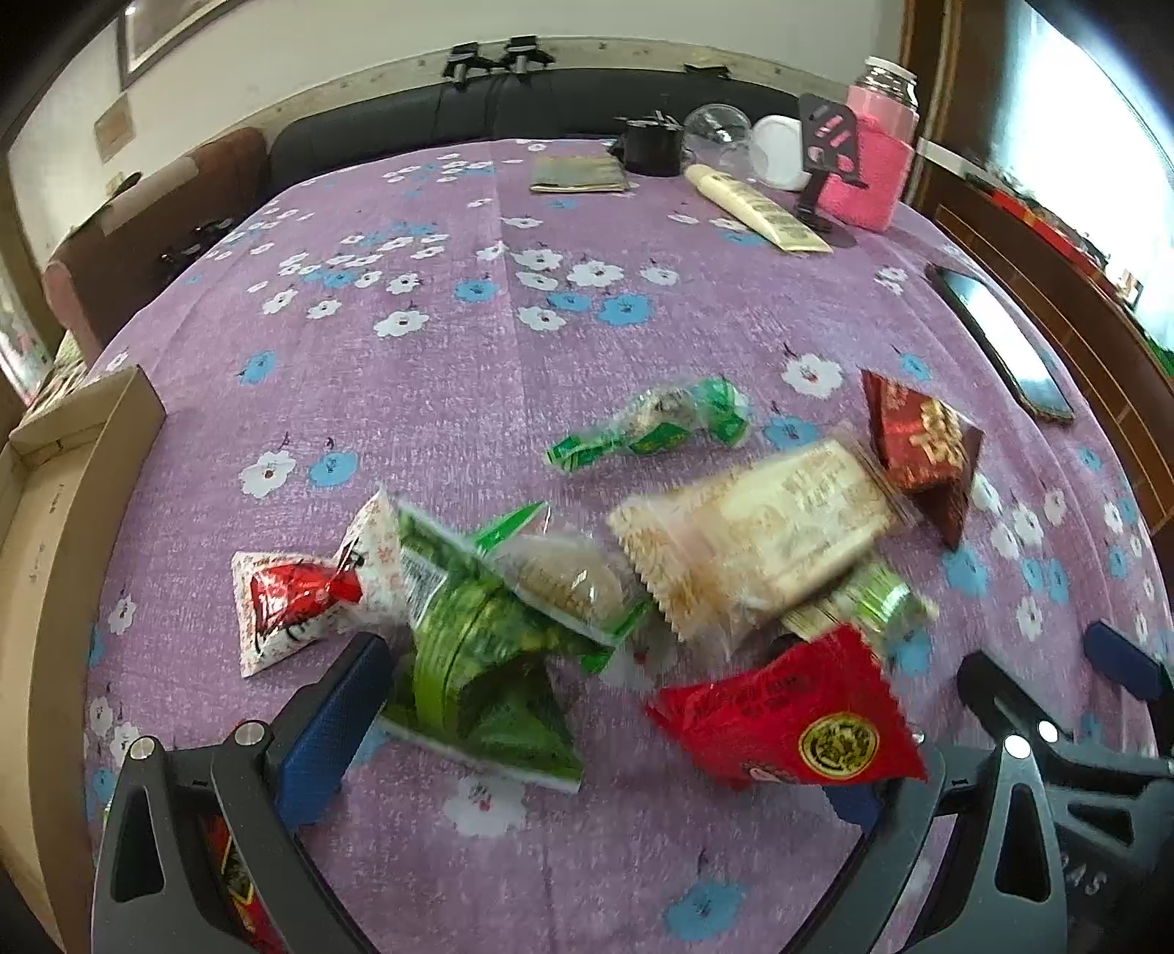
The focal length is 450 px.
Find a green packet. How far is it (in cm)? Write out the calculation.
Position in the image: (658, 419)
Opposite edges: (642, 392), (651, 453)
Size in pixels = sqrt((651 - 642)**2 + (453 - 392)**2) = 62 px
True size ~ 2.0 cm
Depth = focal length * true size / size in pixels = 450 * 2.0 / 62 = 14.5 cm
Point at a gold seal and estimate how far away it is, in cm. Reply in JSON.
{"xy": [837, 737], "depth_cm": 5.4}
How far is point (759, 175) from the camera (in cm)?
33.0
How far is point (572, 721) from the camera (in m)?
0.103
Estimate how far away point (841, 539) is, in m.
0.108
